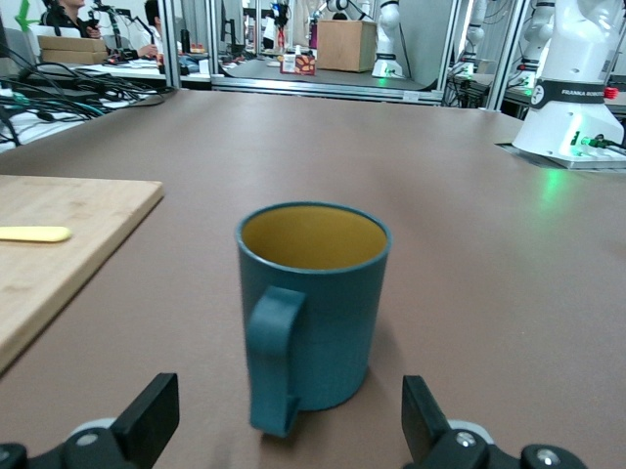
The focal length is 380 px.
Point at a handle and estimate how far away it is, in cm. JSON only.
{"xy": [275, 403], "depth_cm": 16.8}
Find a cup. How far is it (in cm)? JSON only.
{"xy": [311, 256], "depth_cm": 23.2}
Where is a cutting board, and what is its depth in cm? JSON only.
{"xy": [42, 274], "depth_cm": 28.5}
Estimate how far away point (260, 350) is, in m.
0.16
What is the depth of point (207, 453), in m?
0.19
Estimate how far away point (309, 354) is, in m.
0.19
